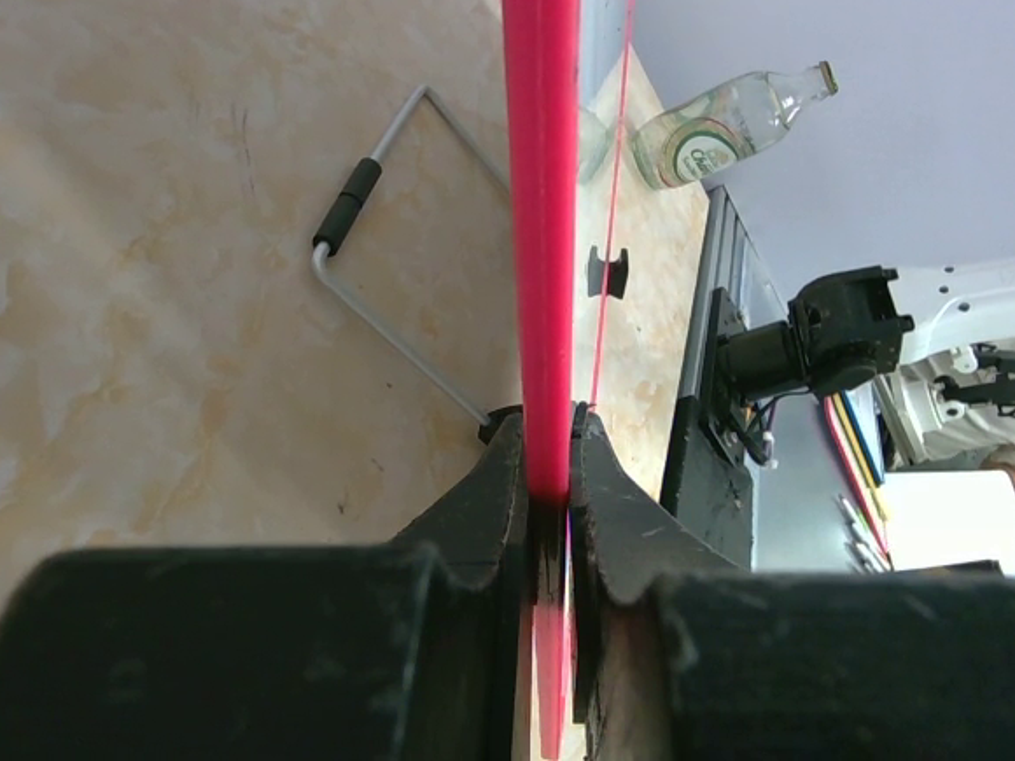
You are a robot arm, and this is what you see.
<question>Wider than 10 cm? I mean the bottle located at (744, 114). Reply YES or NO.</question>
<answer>NO</answer>
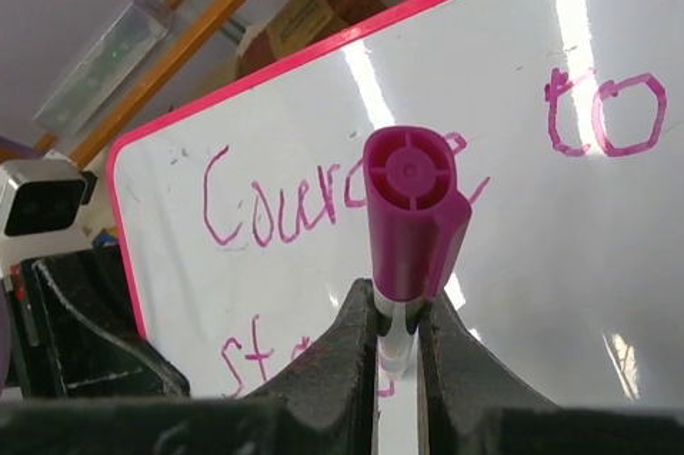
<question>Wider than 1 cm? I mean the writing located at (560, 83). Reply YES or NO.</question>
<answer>YES</answer>
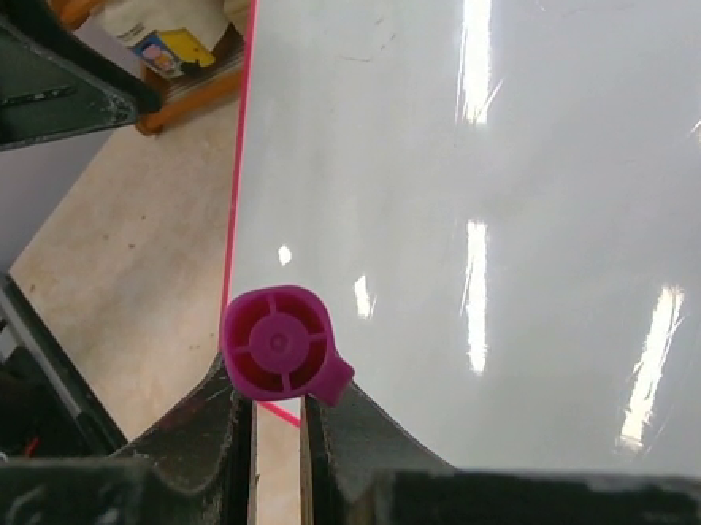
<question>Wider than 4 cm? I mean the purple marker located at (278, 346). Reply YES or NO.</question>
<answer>NO</answer>
